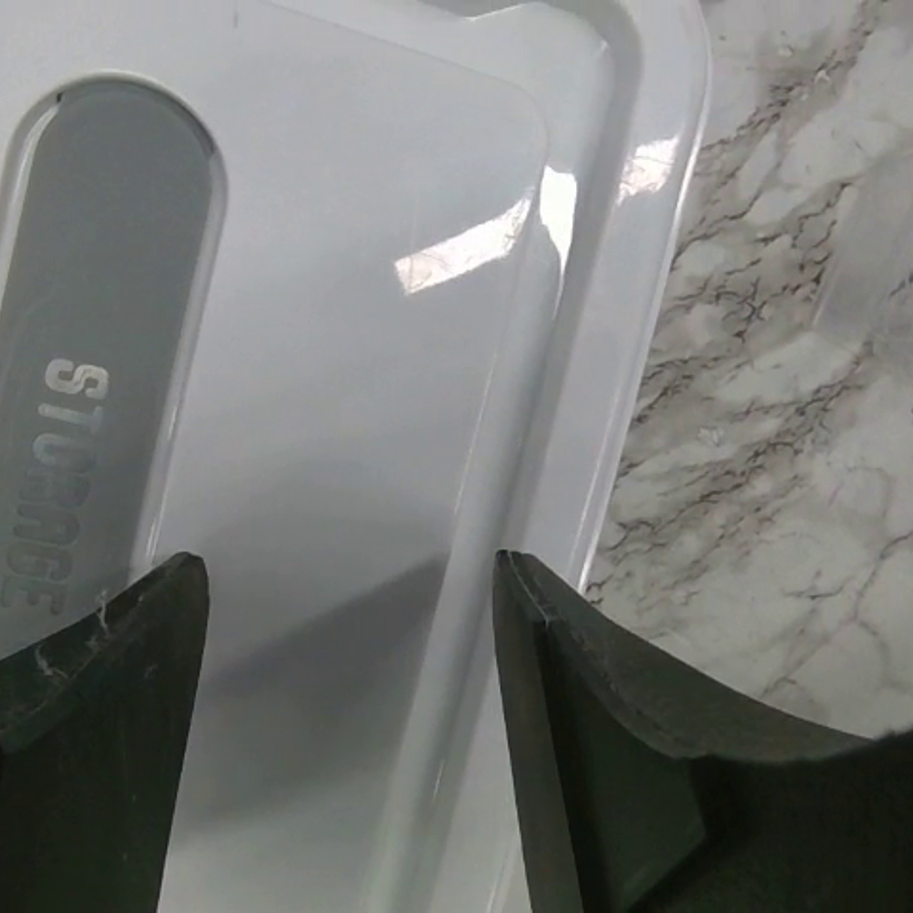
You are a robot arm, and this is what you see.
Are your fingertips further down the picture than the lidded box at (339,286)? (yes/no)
yes
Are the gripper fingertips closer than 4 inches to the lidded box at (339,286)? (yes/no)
yes
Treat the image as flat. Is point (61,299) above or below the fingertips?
above
